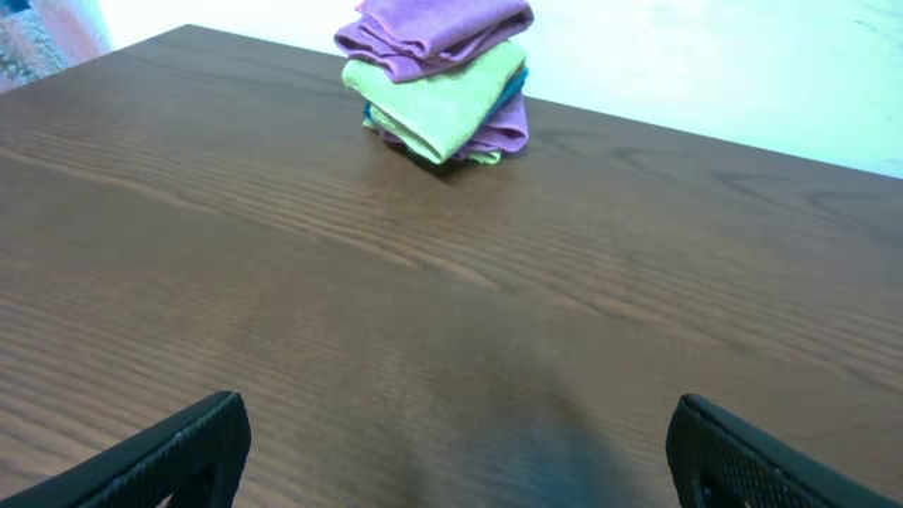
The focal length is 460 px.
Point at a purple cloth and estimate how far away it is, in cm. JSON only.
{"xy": [418, 37], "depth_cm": 36.0}
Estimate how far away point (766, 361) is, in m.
0.31
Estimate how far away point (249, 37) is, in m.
0.63
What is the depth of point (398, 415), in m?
0.25
